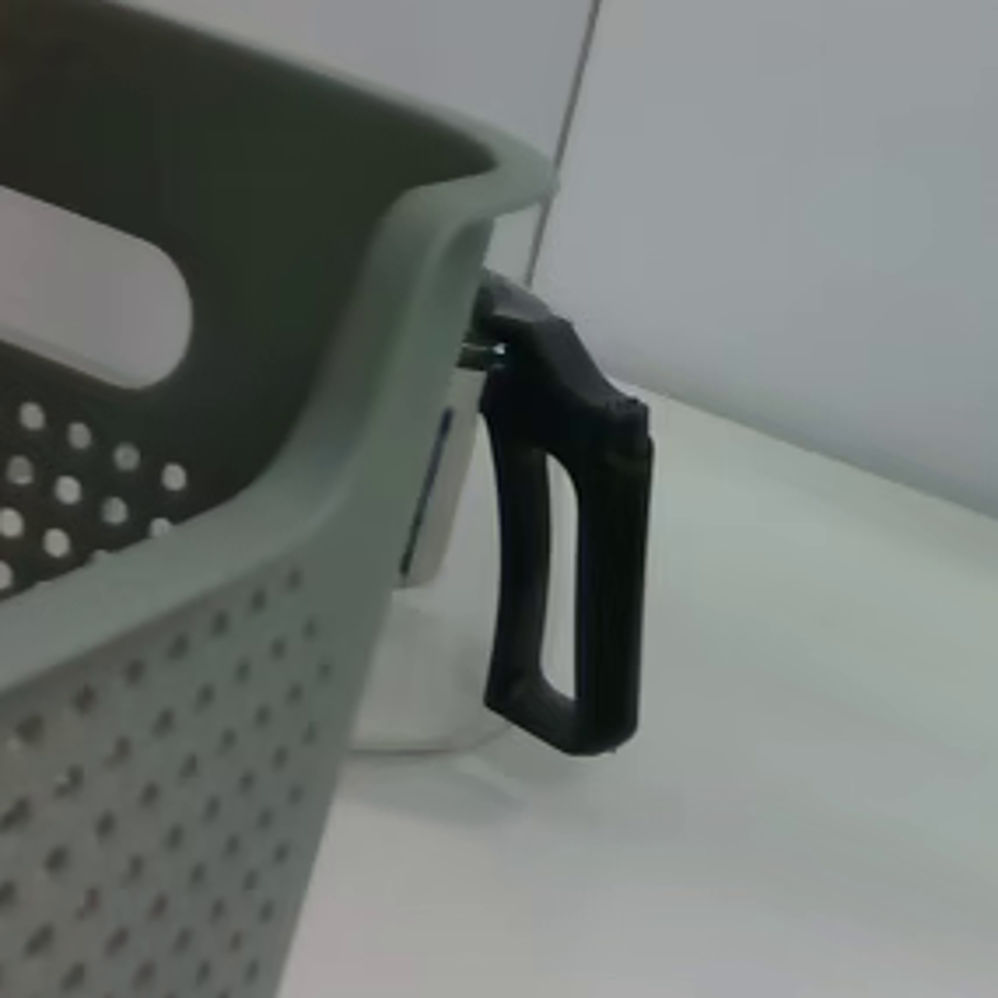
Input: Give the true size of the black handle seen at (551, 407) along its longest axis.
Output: Probably 10.9 cm.
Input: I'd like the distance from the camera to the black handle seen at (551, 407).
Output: Estimated at 51.4 cm.
